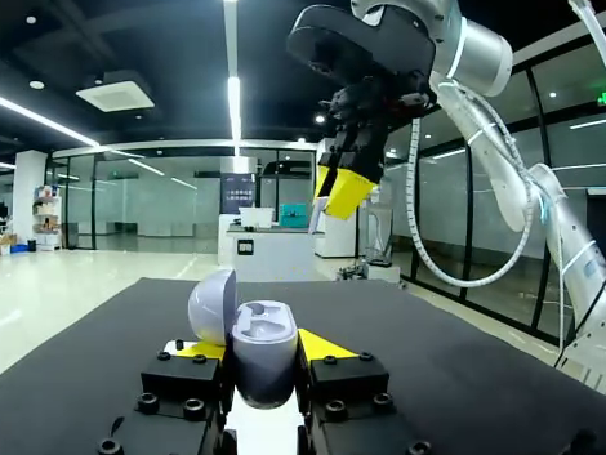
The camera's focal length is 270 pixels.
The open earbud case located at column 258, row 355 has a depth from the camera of 3.6 inches.
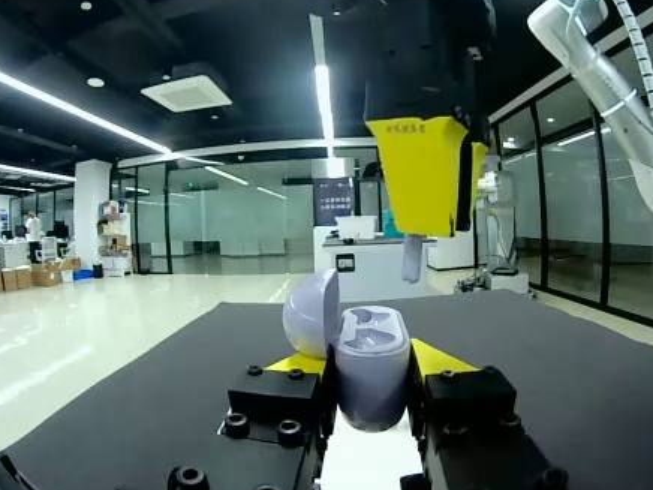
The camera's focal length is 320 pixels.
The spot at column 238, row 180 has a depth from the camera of 200.4 inches.
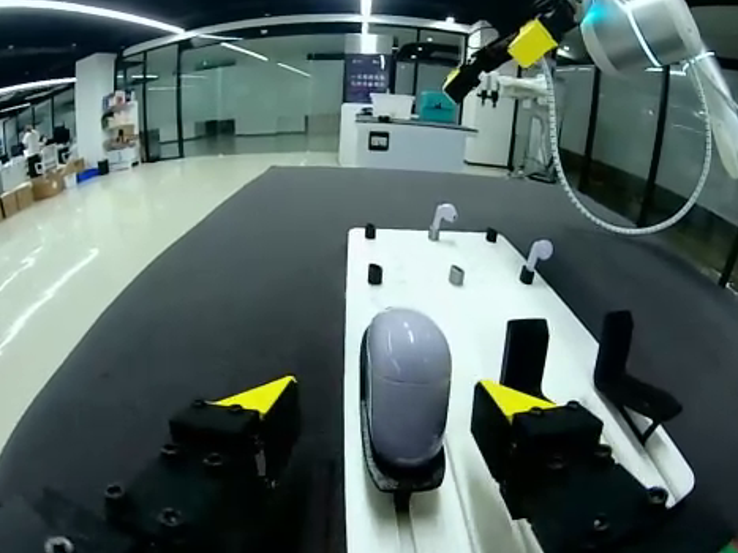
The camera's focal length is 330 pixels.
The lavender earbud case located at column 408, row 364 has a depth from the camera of 3.3 inches.
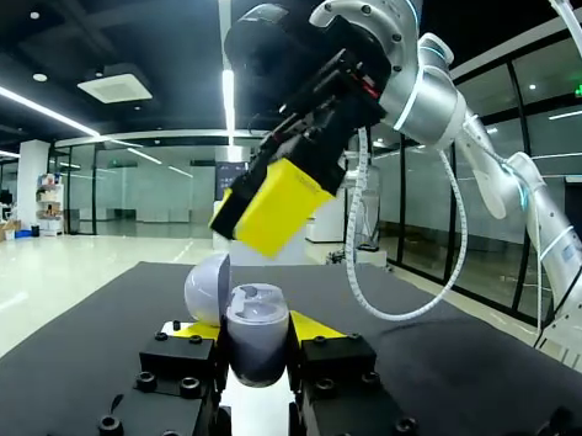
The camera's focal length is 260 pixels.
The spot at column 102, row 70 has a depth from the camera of 92.9 inches.
